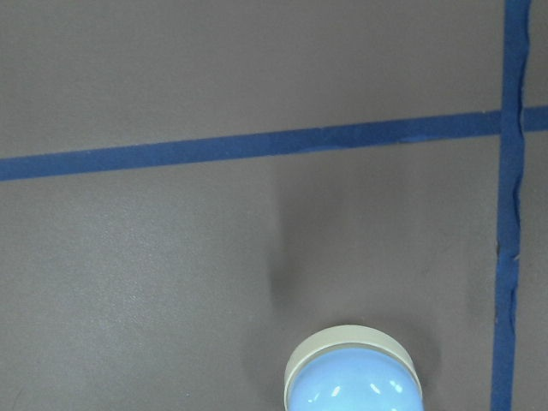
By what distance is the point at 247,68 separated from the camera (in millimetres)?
167

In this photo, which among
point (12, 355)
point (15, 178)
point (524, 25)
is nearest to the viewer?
point (524, 25)

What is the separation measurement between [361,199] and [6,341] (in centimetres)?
19.7

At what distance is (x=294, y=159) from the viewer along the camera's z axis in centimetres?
17.7

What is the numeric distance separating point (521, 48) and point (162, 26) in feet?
0.48

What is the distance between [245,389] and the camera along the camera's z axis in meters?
0.21

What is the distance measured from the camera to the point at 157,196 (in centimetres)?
18.5

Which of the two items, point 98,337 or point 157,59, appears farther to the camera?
point 98,337

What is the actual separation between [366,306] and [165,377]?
0.362 ft

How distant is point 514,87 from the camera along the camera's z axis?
0.532 feet

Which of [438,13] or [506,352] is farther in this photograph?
[506,352]

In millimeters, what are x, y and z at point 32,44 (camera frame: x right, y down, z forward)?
(-104, -70, 170)

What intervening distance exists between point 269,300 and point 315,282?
0.97 inches

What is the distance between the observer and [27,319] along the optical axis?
20.4 centimetres

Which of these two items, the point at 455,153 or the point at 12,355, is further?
the point at 12,355

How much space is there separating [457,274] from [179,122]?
0.14 metres

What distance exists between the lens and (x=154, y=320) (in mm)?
201

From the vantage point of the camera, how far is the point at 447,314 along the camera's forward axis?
191 millimetres

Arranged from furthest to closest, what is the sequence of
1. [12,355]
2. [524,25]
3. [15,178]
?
[12,355] > [15,178] > [524,25]

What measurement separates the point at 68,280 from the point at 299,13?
0.17 m

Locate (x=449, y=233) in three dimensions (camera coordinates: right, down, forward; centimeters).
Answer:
(8.0, 1.2, 18.1)

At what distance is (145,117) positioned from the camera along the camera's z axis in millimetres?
175

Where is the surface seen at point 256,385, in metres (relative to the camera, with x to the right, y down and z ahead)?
(-0.009, 0.092, 0.207)
